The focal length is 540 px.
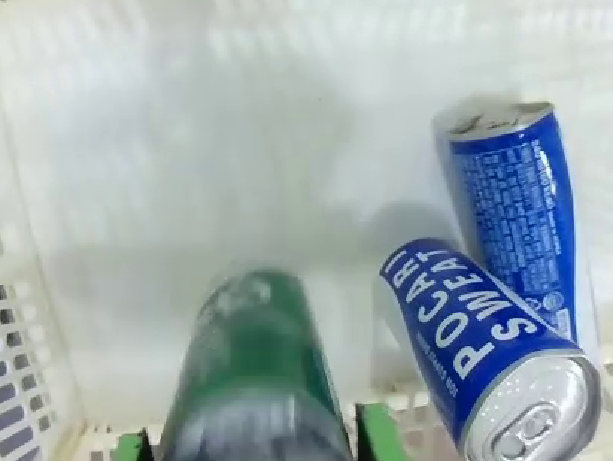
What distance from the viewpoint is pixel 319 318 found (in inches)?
10.93

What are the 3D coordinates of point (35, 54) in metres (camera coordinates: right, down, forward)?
(-0.128, -0.089, 0.231)

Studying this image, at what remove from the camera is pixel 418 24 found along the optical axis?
9.78 inches

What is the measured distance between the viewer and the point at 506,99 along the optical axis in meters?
0.26

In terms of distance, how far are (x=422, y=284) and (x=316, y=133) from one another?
86 mm

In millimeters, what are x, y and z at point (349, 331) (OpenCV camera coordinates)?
(23, 53, 282)

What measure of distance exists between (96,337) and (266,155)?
13.1cm

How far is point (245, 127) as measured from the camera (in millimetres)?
252

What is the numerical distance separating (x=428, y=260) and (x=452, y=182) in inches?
2.00

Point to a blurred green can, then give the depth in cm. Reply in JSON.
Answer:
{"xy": [245, 384], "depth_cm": 13.2}

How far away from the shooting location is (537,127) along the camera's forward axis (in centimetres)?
21.5

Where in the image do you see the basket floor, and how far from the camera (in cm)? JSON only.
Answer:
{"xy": [285, 67], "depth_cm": 24.7}

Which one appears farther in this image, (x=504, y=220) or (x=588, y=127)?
(x=588, y=127)

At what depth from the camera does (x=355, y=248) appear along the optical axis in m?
0.27

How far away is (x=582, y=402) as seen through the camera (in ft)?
0.50

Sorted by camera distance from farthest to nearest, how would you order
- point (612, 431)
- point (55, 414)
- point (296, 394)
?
1. point (55, 414)
2. point (612, 431)
3. point (296, 394)

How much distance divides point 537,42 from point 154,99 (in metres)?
0.20

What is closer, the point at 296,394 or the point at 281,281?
the point at 296,394

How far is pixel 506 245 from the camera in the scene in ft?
0.76
